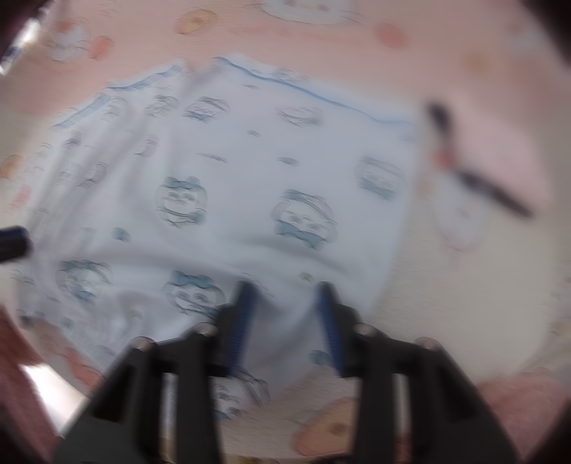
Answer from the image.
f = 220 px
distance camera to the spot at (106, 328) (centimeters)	11
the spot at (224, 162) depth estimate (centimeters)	17
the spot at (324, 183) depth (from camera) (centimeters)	17
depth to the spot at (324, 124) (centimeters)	19
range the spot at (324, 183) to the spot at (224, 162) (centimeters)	8
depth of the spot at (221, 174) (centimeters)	16
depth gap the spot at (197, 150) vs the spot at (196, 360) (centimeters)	11
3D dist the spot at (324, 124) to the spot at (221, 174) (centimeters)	11
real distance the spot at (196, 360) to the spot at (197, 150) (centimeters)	16
